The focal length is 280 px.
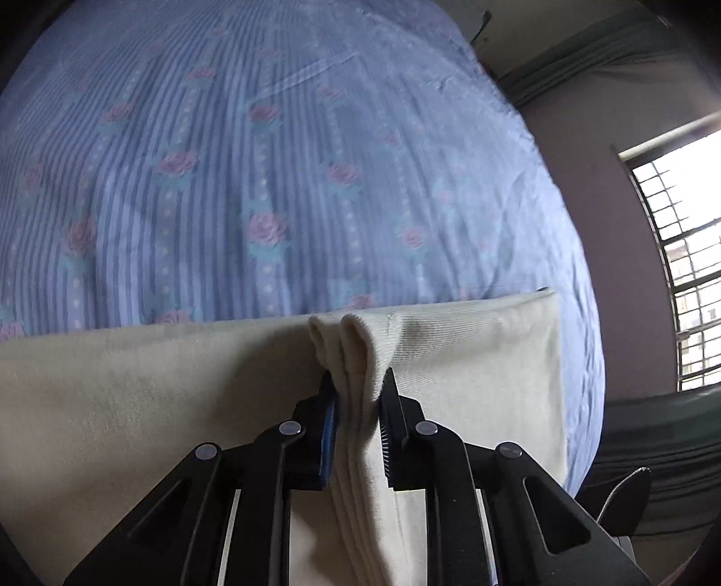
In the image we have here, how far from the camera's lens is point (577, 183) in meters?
1.193

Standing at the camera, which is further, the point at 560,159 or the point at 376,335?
the point at 560,159

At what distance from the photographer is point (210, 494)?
0.163ft

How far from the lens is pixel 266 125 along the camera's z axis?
152 millimetres

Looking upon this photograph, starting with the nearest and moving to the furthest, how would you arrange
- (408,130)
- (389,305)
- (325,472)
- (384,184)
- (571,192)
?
(325,472) → (389,305) → (384,184) → (408,130) → (571,192)

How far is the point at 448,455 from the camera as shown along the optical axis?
2.52 inches

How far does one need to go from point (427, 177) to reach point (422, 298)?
12.2cm

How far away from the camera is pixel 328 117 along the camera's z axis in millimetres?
183

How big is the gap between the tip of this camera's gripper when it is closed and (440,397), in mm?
61

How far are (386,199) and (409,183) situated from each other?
37 millimetres

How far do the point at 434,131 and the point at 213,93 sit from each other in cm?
23.9

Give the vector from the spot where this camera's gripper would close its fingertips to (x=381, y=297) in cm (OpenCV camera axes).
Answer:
(1.4, -3.9, 3.1)

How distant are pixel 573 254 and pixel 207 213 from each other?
71.3 centimetres

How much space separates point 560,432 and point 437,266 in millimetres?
280

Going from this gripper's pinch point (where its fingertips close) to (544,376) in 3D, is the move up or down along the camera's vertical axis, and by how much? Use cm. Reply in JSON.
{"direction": "down", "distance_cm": 4.2}

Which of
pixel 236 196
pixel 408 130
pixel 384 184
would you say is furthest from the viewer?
pixel 408 130

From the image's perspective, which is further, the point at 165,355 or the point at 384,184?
the point at 384,184

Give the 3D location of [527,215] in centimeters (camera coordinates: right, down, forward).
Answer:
(27.4, -14.4, 36.7)

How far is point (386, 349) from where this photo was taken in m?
0.113

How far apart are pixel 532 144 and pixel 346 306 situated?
102.8 centimetres

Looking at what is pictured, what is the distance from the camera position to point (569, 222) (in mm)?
607

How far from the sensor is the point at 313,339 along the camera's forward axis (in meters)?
0.121

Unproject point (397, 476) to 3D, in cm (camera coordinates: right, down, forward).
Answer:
(1.1, 4.8, 6.6)

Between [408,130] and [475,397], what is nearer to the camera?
[475,397]

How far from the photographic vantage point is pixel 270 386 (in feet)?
0.377

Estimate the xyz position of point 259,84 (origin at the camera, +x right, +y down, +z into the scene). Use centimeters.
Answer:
(-7.8, -17.5, 15.8)

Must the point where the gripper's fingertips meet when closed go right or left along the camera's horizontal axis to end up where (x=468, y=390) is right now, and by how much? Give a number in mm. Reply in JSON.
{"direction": "right", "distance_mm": 75}
